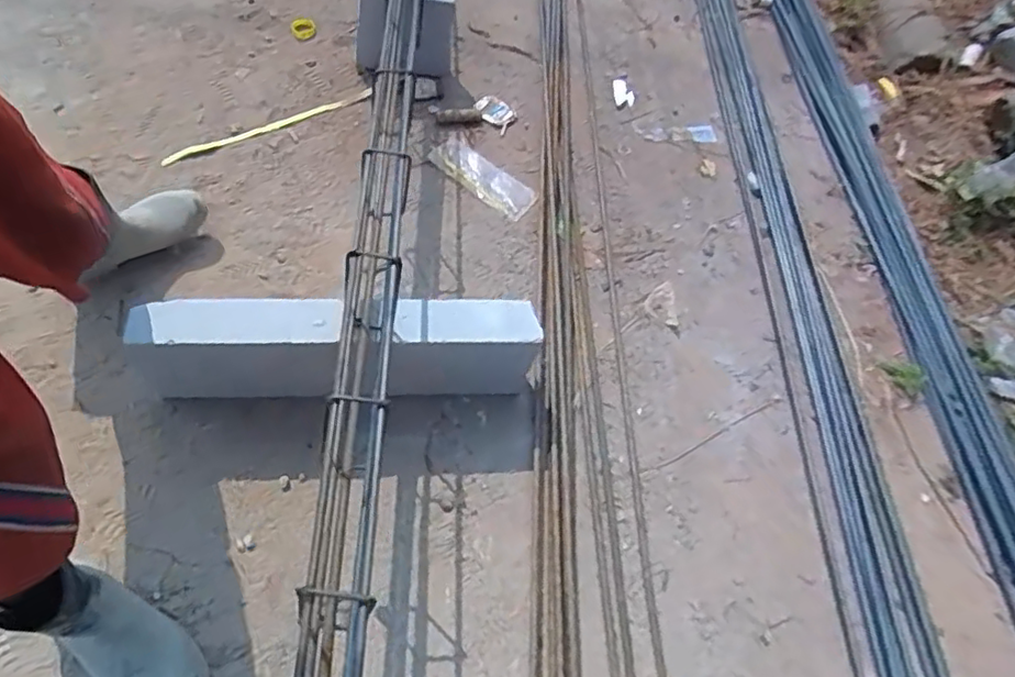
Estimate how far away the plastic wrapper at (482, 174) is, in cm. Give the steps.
Endpoints: (436, 145), (528, 210)
Actual size ≈ 24.5 cm
Size in the image = √((528 - 436)² + (210 - 145)²) = 113 px
Focal length ≈ 650 px
Depth = focal length × actual size / size in the image = 650 × 24.5 / 113 = 140.9 cm
